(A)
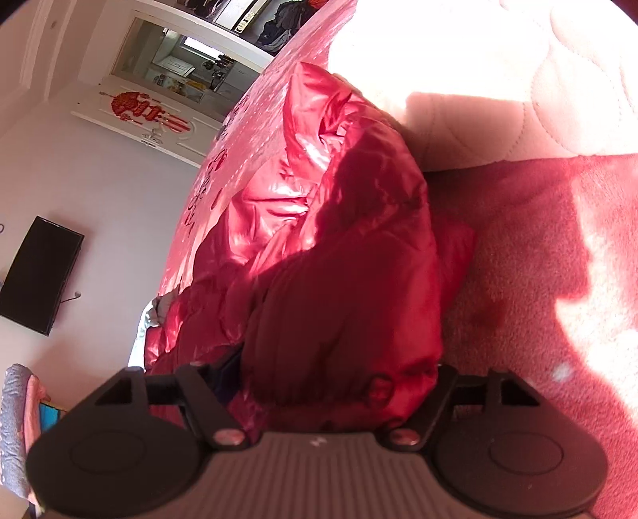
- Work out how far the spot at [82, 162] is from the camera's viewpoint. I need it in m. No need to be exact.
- approximately 1.6 meters
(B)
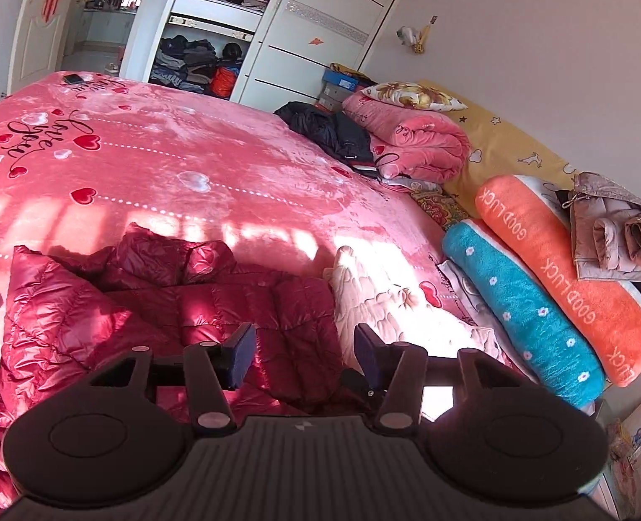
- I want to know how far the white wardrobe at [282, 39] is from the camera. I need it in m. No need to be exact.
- approximately 1.8 meters
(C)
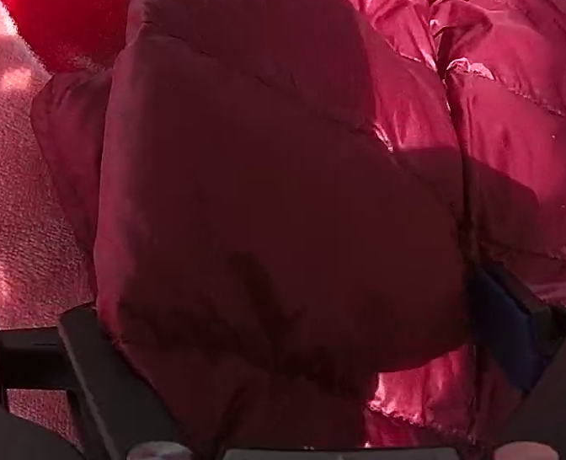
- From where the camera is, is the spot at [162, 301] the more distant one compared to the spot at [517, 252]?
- no
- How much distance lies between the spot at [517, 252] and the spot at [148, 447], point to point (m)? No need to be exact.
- approximately 0.1 meters
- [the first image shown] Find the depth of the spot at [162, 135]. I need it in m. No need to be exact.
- approximately 2.1 meters
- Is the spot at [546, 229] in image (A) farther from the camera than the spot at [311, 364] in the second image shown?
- no
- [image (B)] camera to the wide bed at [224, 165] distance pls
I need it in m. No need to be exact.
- approximately 0.8 meters
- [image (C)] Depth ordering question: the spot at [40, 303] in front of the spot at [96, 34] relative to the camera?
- yes
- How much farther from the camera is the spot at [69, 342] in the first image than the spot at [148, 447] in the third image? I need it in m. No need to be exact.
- 1.1 meters
